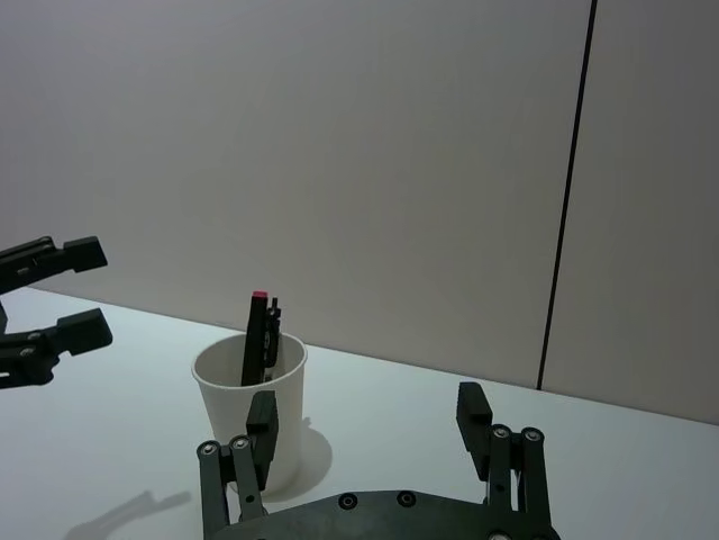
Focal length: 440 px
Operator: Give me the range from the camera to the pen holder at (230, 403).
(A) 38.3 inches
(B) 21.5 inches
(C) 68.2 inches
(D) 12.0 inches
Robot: D
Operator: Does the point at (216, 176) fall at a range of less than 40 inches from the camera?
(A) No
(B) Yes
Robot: B
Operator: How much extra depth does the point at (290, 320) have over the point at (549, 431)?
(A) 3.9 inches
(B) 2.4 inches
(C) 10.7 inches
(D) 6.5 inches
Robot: D
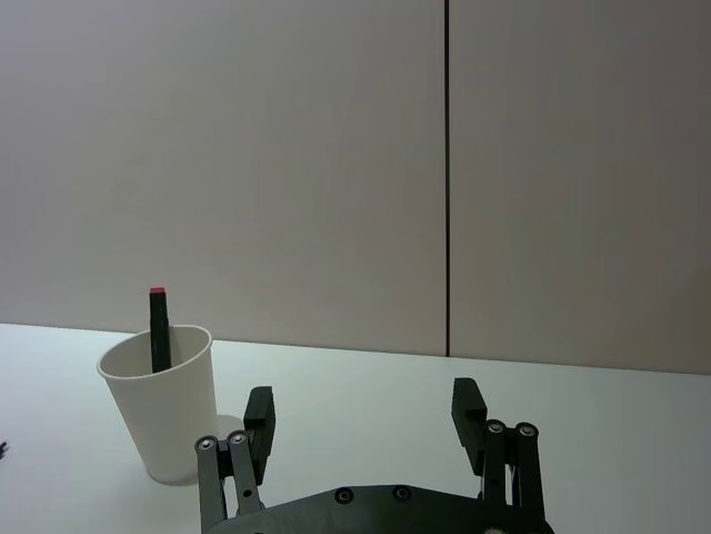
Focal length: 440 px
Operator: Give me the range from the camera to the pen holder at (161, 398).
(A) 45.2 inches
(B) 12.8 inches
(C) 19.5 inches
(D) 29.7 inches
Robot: B
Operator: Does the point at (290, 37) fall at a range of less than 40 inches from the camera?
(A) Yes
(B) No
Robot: A
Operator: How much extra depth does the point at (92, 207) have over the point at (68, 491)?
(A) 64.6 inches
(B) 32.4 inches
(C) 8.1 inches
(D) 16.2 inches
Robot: C
